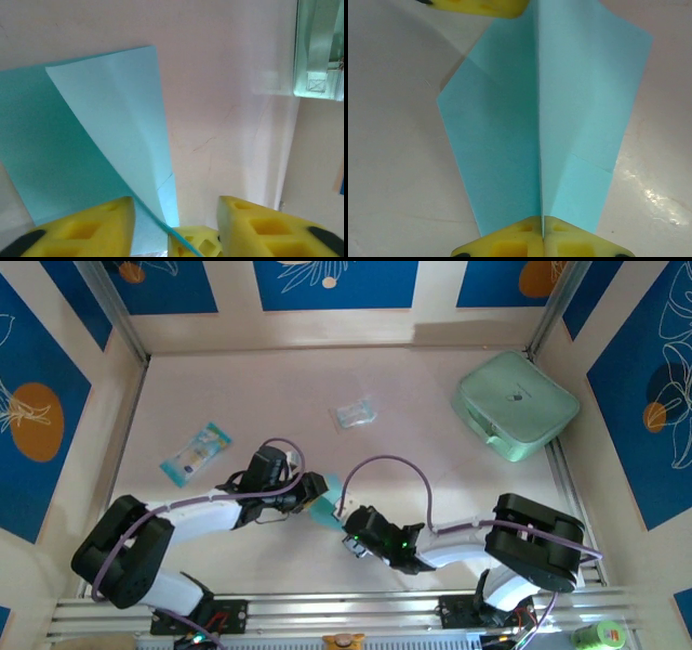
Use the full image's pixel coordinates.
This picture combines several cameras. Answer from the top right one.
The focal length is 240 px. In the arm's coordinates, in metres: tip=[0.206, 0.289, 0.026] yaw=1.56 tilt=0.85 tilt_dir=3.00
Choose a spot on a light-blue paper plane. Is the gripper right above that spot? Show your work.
Light-blue paper plane: at (546, 120)
Spot straight below the gripper: (537, 229)
Offset right in the picture ~ 0.004 m
Offset up in the picture ~ 0.054 m
Picture right, in the arm's axes = (cos(yaw), sin(yaw)) = (cos(1.56), sin(1.56)) = (0.011, 1.000)
Picture up, in the arm's axes = (-sin(yaw), cos(yaw)) = (-1.000, 0.011)
Move = offset right * picture right + offset up * picture up = 0.004 * (0.011, 1.000) + 0.054 * (-1.000, 0.011) = (-0.054, 0.005) m
New position = tip + move = (0.206, 0.289) + (-0.054, 0.005) = (0.152, 0.294) m
Distance to move = sqrt((-0.054)**2 + 0.005**2) = 0.054 m
Lined up (within 0.02 m)? 0.054 >= 0.02, so no
